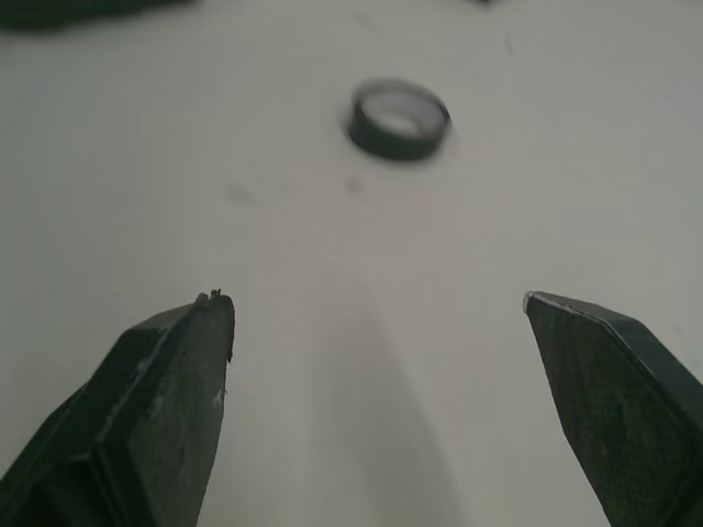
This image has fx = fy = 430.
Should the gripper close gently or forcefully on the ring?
Gently
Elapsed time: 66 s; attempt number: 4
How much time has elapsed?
66 seconds
Guess how far the spot at column 314, row 436 is from the lens. I need it in centimeters. Roughly is fine.
12
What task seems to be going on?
An open gripper seems to be approaching a ring-shaped object on a pale surface, perhaps to pick it up.
Tell me the distance between the camera and the tape at column 400, row 120. I need it in centimeters. Roughly is fine.
24
Next: the spot at column 649, row 482 or the spot at column 453, row 164, which is closer to the camera?
spot at column 649, row 482
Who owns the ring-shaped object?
The photo can't show who owns it.
